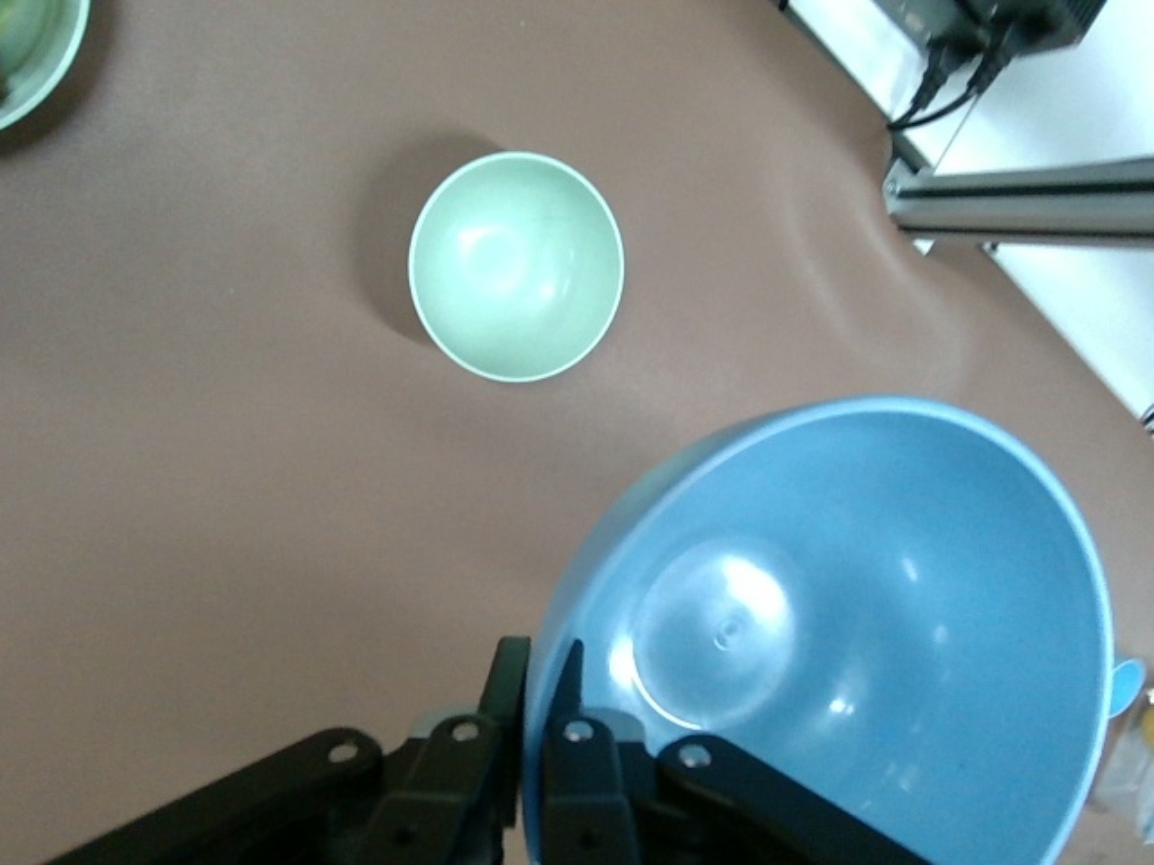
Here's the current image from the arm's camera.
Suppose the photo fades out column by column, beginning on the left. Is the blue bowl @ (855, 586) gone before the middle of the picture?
No
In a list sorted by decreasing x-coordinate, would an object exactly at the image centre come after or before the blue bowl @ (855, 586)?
After
